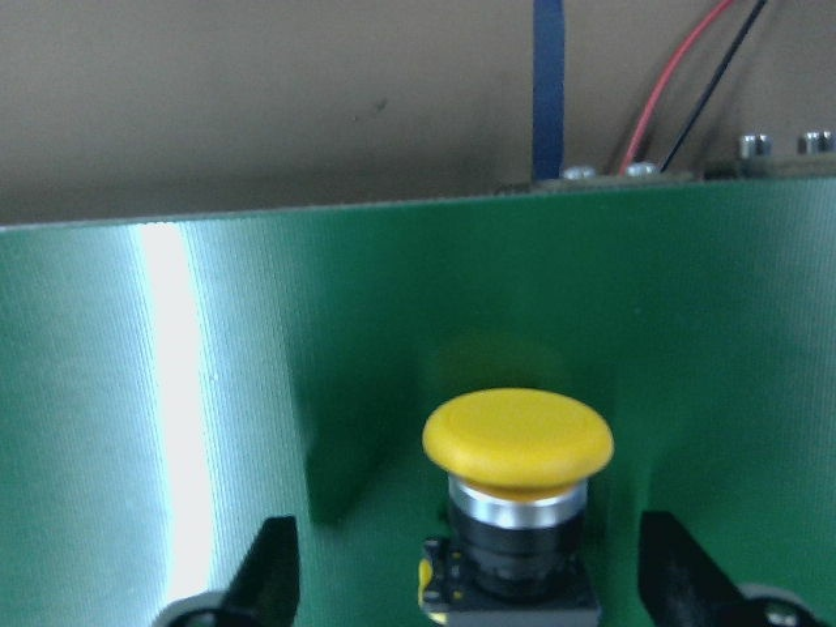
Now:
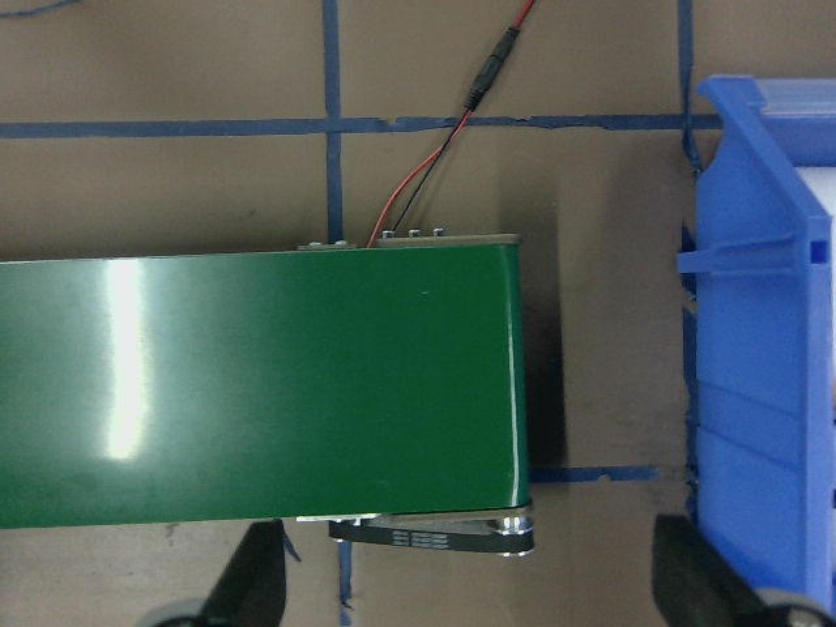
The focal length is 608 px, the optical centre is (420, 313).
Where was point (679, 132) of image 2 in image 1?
out of view
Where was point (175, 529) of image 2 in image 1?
out of view
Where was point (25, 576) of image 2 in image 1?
out of view
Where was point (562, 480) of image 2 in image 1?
out of view
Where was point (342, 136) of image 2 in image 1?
out of view
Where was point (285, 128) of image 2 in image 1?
out of view
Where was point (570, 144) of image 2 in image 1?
out of view
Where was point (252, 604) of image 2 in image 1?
on the gripper
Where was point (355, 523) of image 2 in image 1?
out of view
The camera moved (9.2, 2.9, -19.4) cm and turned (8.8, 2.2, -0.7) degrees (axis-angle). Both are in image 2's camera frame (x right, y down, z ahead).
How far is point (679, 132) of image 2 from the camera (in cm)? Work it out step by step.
In image 1: out of view, so can't triangulate
Depth by eye ≈ 40.6 cm
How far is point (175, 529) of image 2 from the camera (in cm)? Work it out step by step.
In image 1: out of view, so can't triangulate
Depth by eye ≈ 41.3 cm
